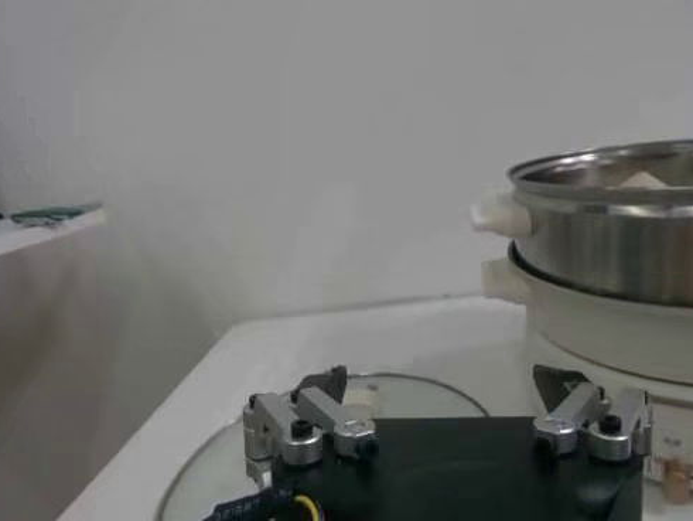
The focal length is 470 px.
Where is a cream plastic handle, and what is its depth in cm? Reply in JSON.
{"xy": [499, 215], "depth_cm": 37.3}
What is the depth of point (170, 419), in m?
0.501
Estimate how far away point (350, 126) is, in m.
0.661
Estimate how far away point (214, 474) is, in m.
0.405
